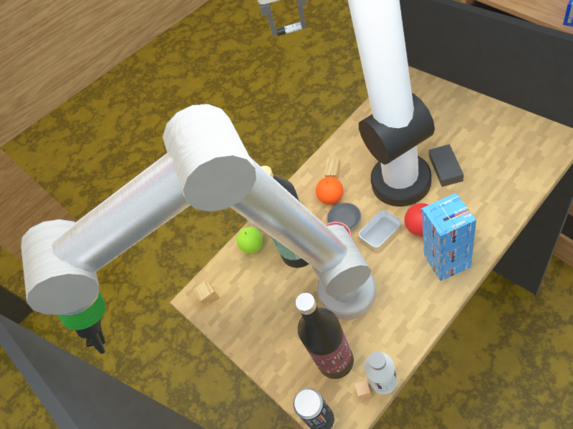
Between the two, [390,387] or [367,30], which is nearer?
[367,30]

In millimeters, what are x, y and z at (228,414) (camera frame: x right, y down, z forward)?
(-222, 760, 1954)

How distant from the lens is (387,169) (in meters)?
1.166

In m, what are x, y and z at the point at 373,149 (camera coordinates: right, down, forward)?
(0.188, -0.141, 1.111)

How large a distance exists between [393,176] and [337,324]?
423 mm

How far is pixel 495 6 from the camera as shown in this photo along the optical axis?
1622 millimetres

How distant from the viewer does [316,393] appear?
2.949 feet

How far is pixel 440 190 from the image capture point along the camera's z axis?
1.219 m

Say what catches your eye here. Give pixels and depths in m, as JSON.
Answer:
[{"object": "block", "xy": [362, 390], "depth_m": 0.990}, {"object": "battery", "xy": [289, 28], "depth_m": 1.343}, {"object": "tray", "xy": [380, 231], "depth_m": 1.195}, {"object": "bottle", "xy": [381, 372], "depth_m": 0.917}]

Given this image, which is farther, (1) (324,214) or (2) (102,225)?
(1) (324,214)

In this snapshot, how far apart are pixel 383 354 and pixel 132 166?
2.219 m

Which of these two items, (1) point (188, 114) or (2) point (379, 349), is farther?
(2) point (379, 349)

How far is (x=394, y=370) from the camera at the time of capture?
0.938 metres

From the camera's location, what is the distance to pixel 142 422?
106.9cm

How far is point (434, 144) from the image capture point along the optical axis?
4.254 ft

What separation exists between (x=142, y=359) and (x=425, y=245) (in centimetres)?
150.9

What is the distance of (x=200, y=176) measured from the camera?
0.623 m

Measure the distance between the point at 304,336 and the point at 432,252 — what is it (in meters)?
0.343
